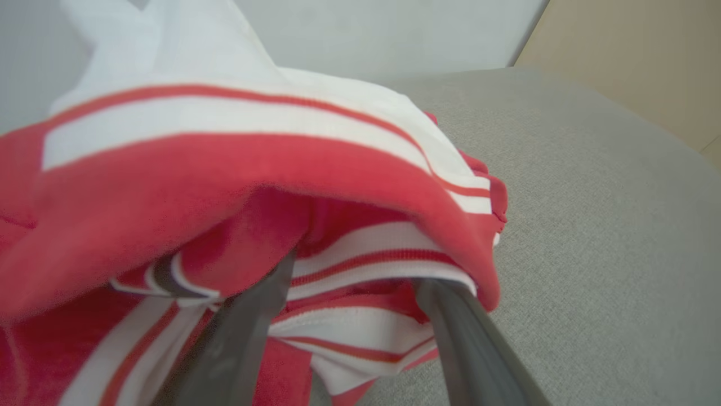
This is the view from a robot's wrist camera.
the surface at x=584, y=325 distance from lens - 17.4cm
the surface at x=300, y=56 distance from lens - 44.6cm
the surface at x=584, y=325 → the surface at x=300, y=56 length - 49.8cm
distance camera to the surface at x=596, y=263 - 21.6cm
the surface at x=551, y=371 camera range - 14.6cm
